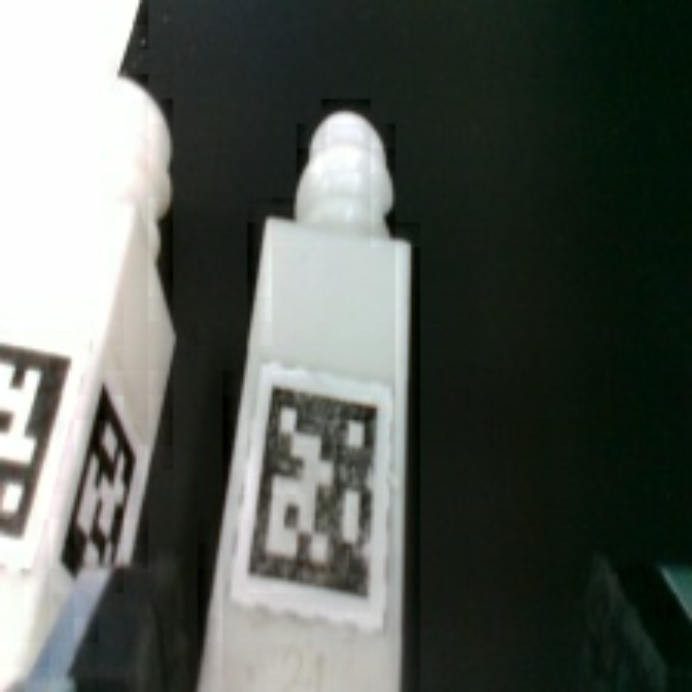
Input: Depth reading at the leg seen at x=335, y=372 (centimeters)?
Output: 9.0
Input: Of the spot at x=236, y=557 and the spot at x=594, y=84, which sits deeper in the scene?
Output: spot at x=594, y=84
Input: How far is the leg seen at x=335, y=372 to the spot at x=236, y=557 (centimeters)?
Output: 2.5
